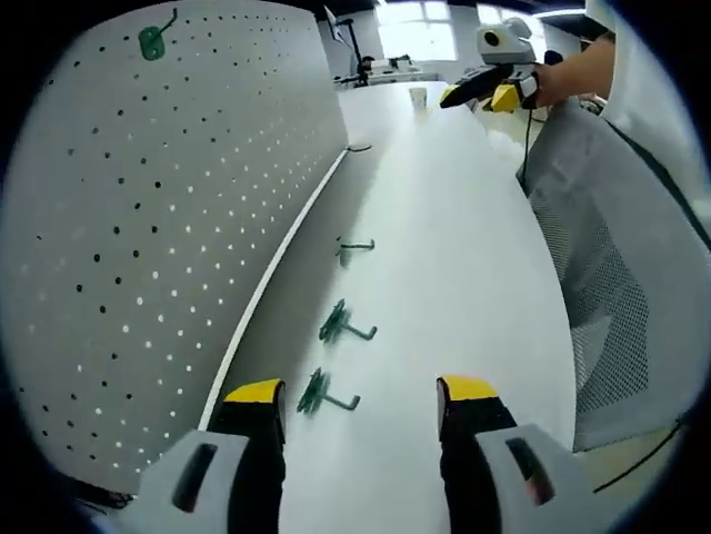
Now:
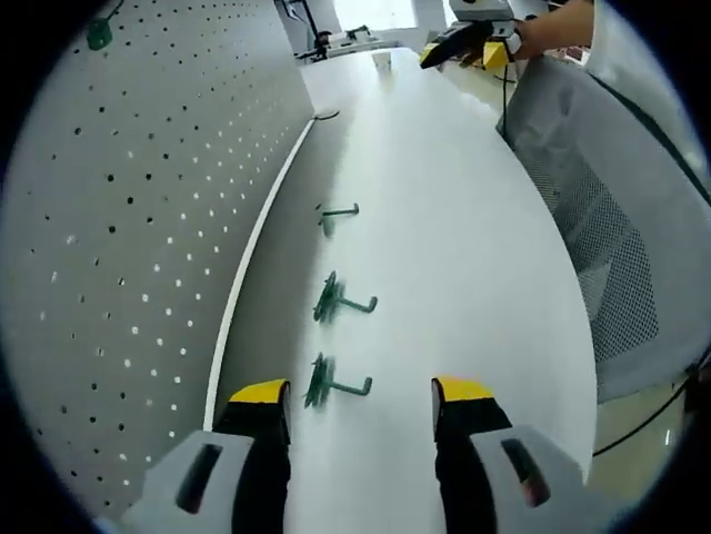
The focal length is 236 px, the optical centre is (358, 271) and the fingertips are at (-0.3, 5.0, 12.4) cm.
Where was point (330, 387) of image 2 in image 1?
[323, 398]
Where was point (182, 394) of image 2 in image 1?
[181, 404]
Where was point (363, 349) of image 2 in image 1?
[360, 371]
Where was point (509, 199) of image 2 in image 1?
[516, 245]
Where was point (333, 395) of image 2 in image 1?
[324, 406]
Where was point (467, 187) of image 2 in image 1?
[478, 231]
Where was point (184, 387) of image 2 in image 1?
[184, 398]
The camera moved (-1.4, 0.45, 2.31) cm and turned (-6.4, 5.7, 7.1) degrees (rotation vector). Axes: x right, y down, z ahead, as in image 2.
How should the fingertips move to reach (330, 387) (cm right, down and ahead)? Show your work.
Same point in image 1: (323, 398)
Lens distortion: large, but it mostly cancels out here
Without the rotation = (323, 398) rotated by (6.4, -5.7, -7.1) degrees = (315, 372)
Parallax in x = 315 − 330 = -15 px
Pixels from centre = 315 − 358 = -43 px
Depth = (focal length × move right − pixels from centre × move ahead) / parallax = (236 × (-1.4) − (-43) × 2.31) / (-15) = (-330.4 − (-99.33)) / (-15) = -231.07 / (-15) = 15.4 cm
Right of the camera ≈ -2.0 cm
Down from the camera ≈ 8.3 cm
Offset = (right, down, depth) − fingertips = (-2.0, 8.3, 15.4) − (-0.3, 5.0, 12.4) = (-1.7, 3.3, 3.0) cm
Between the fingers? no
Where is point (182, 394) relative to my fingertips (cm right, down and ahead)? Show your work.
Same point in image 1: (181, 404)
Lens distortion: too large to triangulate
Depth ≈ 13.7 cm
Right of the camera ≈ -15.0 cm
Down from the camera ≈ 10.4 cm
Offset = (right, down, depth) − fingertips = (-15.0, 10.4, 13.7) − (-0.3, 5.0, 12.4) = (-14.7, 5.4, 1.3) cm
Between the fingers? no
